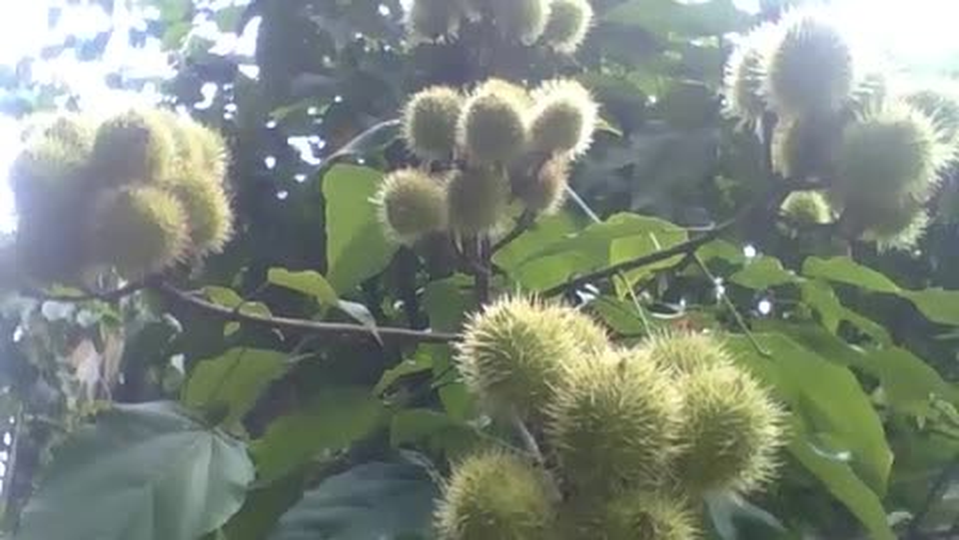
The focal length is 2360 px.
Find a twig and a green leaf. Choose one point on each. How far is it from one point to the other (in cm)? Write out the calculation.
Twig: pixel (298, 325), depth: about 89.4 cm
Green leaf: pixel (600, 251), depth: about 92.2 cm
Difference in the image plane: about 11.9 cm
Depth difference = 92.2 - 89.4 = 2.8 cm
Distance = sqrt(difference in the image plane^2 + depth difference^2) = sqrt(11.9^2 + 2.8^2) = 12.2 cm
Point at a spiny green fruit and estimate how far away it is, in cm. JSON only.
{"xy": [614, 423], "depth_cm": 78.0}
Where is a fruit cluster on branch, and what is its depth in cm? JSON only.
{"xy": [116, 195], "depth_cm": 89.0}
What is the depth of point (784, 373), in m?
0.91
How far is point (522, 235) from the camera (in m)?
1.01
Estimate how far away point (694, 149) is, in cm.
103.2
